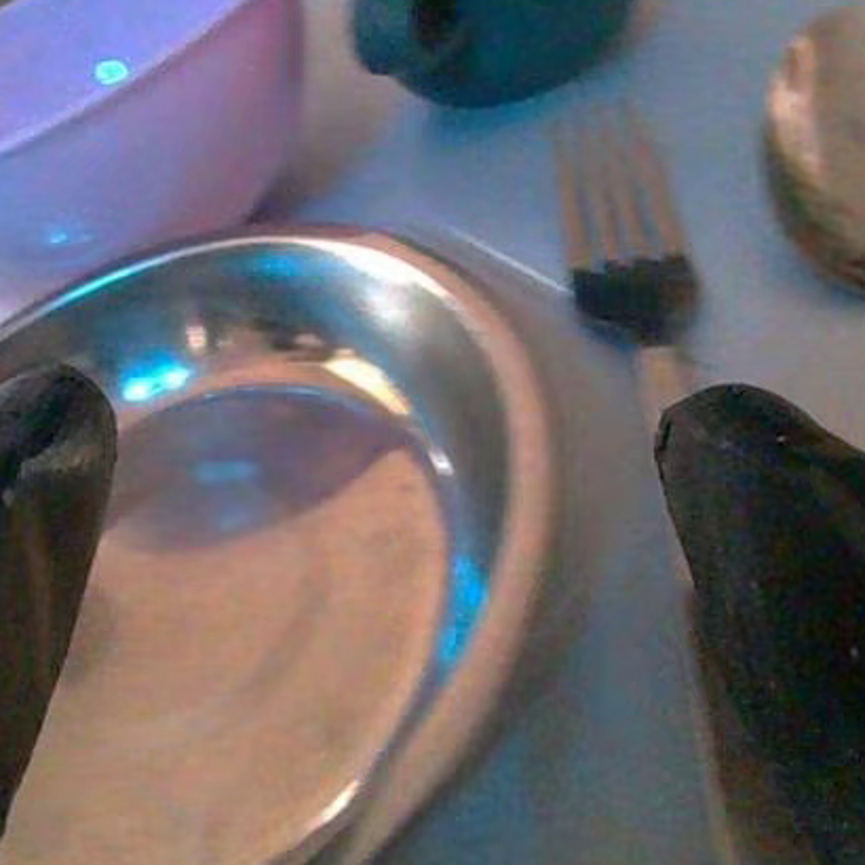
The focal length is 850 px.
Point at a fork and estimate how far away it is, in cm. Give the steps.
Location: (631, 273)
Edge pixels: (573, 284), (687, 253)
Apparent size = √((687 − 573)² + (284 − 253)²) = 118 px
Physical size ≈ 2.1 cm
Depth = focal length × physical size / apparent size = 850 × 2.1 / 118 = 15.1 cm
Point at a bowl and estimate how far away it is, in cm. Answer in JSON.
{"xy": [112, 114], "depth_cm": 16.5}
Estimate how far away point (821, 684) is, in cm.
7.0
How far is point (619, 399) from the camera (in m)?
0.141
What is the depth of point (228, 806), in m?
0.119
